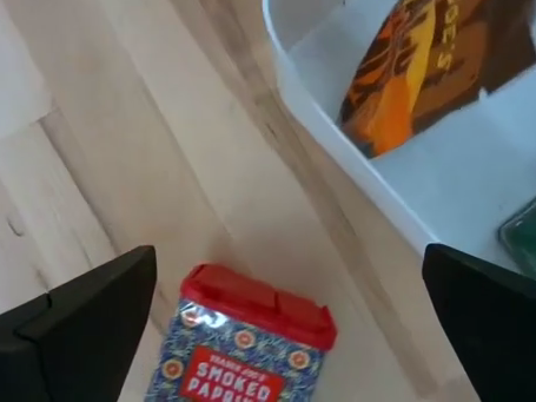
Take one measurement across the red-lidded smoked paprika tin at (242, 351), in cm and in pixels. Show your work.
Actual size ≈ 6.1 cm
Edges: (169, 328), (317, 376)
Apparent size = √((317 - 169)² + (376 - 328)²) = 156 px
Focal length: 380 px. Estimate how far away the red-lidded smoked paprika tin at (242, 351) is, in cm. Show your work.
Depth = focal length × actual size / apparent size = 380 × 6.1 / 156 = 14.9 cm
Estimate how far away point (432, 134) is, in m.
0.190
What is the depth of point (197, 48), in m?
0.192
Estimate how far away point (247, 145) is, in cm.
19.2
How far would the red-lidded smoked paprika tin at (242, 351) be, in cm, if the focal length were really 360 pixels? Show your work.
Depth = focal length × actual size / apparent size = 360 × 6.1 / 156 = 14.1 cm
